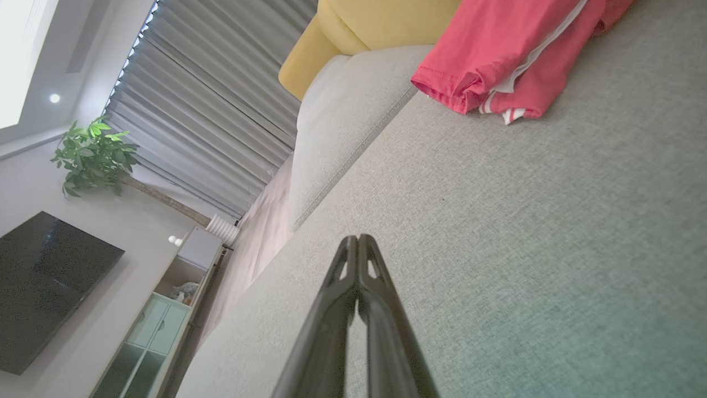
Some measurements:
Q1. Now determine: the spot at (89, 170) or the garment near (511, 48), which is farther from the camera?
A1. The spot at (89, 170).

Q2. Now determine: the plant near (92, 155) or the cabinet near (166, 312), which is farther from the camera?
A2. The plant.

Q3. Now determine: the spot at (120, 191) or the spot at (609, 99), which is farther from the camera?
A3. The spot at (120, 191).

